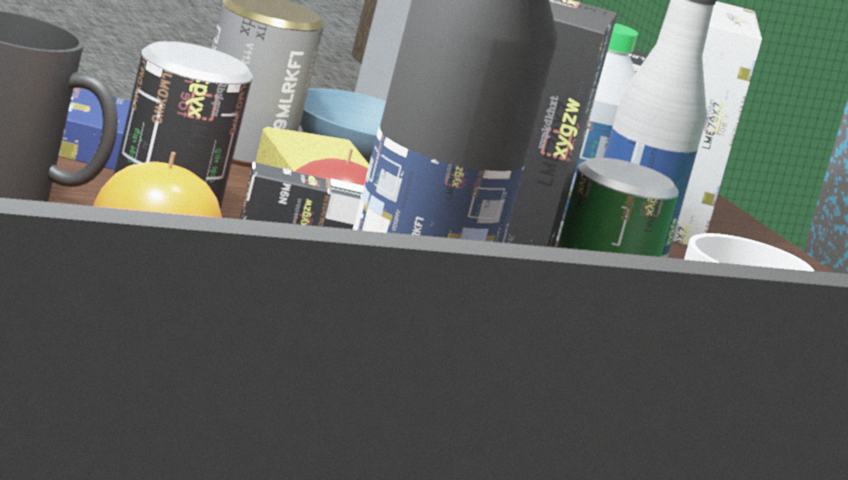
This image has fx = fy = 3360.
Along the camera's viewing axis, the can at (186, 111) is 2.17 m out.
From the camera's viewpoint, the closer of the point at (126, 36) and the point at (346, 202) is the point at (346, 202).
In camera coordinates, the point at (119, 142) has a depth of 2.29 m.
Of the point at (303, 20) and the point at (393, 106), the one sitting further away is the point at (303, 20).
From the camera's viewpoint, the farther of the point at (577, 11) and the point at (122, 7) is the point at (122, 7).
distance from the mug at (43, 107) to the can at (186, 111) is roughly 0.10 m
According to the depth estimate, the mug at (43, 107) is 2.13 m from the camera.
